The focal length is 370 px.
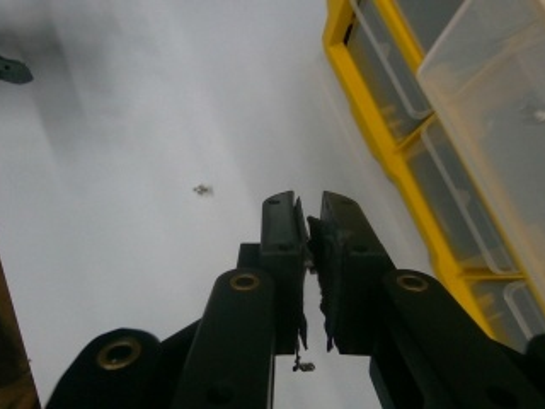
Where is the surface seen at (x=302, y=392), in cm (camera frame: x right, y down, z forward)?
(2.6, 16.3, 31.9)

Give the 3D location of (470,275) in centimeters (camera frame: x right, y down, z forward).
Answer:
(15.9, 5.7, 29.6)

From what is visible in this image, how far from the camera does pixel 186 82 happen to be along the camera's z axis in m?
0.369

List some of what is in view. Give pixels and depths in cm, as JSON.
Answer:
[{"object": "small screw", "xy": [203, 188], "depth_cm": 34.8}]

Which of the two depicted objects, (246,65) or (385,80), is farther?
(246,65)

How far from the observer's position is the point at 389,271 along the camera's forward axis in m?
0.075

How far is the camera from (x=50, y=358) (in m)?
0.312

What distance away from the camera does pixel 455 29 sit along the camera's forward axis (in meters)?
0.208

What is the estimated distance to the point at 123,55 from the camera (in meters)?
0.371

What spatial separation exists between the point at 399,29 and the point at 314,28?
15.3cm

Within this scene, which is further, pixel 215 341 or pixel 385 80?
pixel 385 80

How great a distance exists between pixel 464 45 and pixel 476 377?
21.1cm

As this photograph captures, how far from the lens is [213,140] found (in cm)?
35.8

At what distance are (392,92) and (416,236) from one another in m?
0.135

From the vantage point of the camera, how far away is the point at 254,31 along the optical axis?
38.3 centimetres

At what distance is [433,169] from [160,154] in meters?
0.242

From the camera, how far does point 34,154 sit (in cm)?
34.6
